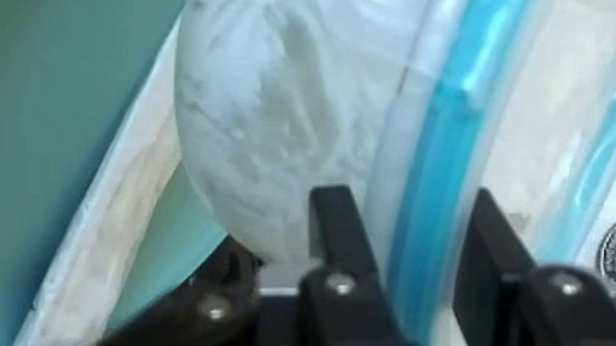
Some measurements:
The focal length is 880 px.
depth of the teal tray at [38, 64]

In this image, the depth of the teal tray at [38, 64] is roughly 0.294 metres.

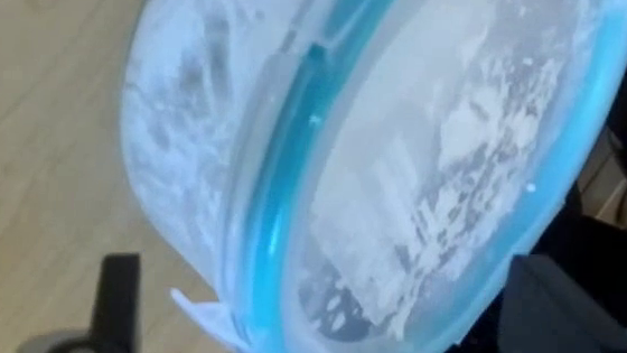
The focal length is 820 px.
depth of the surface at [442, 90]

In this image, the depth of the surface at [442, 90] is roughly 0.235 metres.

